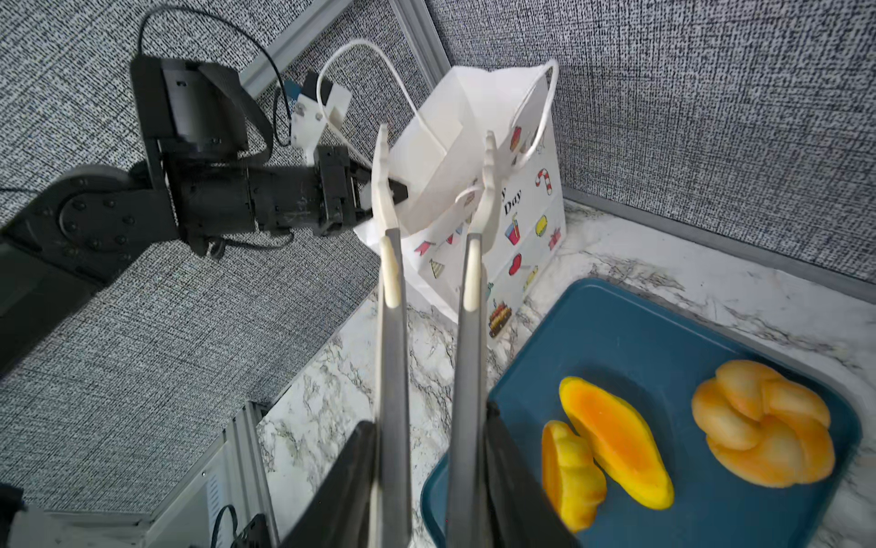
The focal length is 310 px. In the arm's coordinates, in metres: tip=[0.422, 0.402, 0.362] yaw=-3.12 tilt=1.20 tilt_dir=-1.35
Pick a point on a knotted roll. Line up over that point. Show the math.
Knotted roll: pixel (764, 427)
Spot straight below the gripper: (428, 441)
Error right in the image: about 0.180 m
Error up in the image: about 0.052 m
Image right, in the arm's axes = (cos(yaw), sin(yaw)) = (cos(-3.12), sin(-3.12)) = (-1.000, -0.022)
Image up, in the arm's axes = (-sin(yaw), cos(yaw)) = (0.022, -1.000)
Move = error right * image right + error up * image up = 0.180 * (-1.000, -0.022) + 0.052 * (0.022, -1.000) = (-0.179, -0.056) m
Target = tip + move = (0.422, 0.402) + (-0.179, -0.056) = (0.243, 0.346) m
Length of the move = sqrt((-0.179)^2 + (-0.056)^2) = 0.188 m
Already lined up (within 0.02 m)? 0.188 >= 0.02, so no
